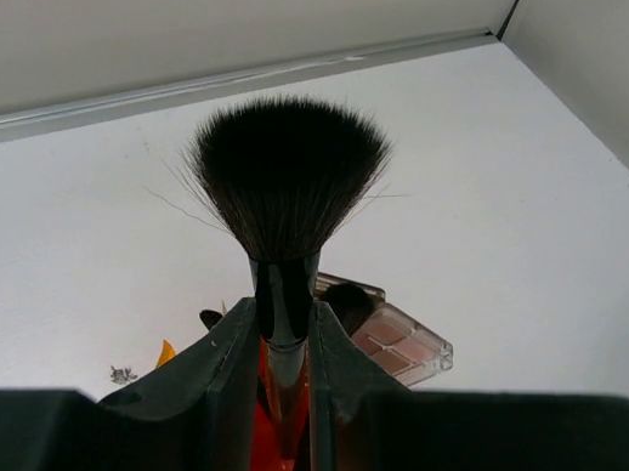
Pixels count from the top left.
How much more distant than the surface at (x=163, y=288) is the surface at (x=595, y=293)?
by 8.5 centimetres
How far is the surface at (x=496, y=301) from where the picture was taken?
About 44.4 centimetres.
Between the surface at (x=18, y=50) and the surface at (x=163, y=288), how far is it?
I get 27.1 centimetres.
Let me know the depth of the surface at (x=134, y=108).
49.8 centimetres from the camera.
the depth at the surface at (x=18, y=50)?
The depth is 44.0 centimetres.
